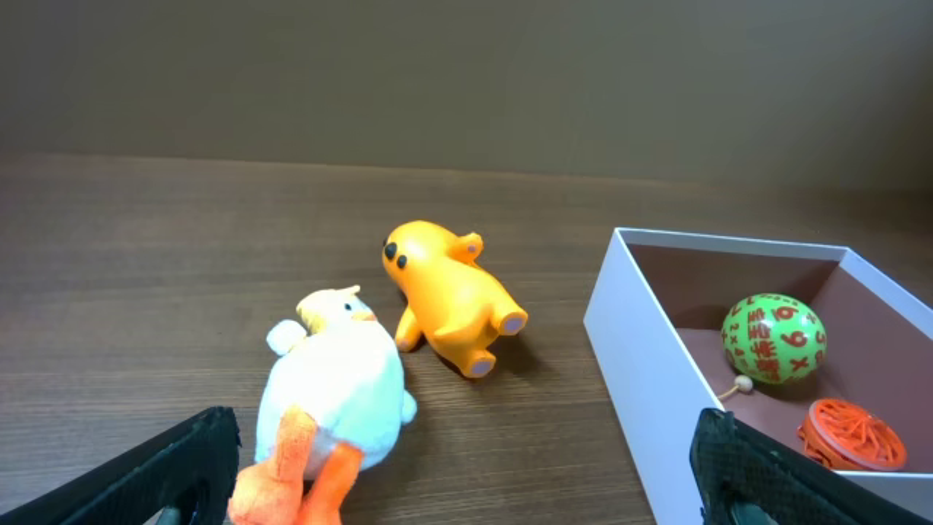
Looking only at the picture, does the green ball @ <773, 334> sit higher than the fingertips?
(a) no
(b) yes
b
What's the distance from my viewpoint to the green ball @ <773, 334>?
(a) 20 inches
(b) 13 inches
b
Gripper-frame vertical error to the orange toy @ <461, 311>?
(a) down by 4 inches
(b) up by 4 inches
a
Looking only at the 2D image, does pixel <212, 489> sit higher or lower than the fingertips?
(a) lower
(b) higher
a
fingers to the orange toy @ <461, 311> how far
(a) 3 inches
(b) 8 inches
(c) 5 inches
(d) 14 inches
b
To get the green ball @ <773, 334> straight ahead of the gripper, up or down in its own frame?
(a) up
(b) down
b
